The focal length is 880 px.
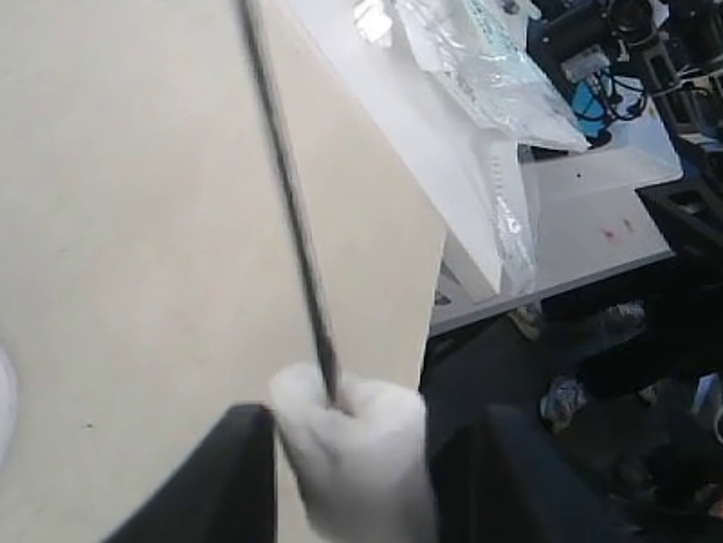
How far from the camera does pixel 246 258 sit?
499 mm

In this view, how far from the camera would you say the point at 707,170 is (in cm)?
134.5

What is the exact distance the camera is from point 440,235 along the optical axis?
733 mm

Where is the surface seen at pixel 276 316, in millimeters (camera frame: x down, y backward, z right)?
(25, -501, -48)

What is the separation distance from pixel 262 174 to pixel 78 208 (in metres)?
0.156

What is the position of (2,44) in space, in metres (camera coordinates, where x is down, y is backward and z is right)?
(-0.106, -0.414, -0.167)

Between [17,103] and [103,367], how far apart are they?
0.128 metres

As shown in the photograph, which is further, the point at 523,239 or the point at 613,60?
the point at 613,60

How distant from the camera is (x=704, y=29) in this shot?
1219 mm

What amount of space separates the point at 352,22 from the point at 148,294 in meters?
0.401

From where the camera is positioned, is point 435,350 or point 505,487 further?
point 435,350

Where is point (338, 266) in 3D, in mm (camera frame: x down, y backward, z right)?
(-4, -577, -15)

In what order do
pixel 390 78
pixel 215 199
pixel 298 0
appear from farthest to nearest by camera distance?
pixel 390 78
pixel 298 0
pixel 215 199

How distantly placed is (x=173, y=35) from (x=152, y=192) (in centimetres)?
12.5

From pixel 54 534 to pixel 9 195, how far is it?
14.2cm

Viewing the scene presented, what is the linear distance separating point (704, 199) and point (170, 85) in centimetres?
123.0

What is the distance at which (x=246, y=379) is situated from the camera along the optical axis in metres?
0.459

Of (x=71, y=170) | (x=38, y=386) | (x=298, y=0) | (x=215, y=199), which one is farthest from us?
(x=298, y=0)

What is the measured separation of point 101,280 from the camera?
405 mm

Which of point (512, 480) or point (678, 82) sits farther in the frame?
point (678, 82)

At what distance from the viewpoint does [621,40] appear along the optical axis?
125.3 centimetres

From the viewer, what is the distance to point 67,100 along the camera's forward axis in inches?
17.07

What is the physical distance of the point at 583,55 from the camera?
50.80 inches
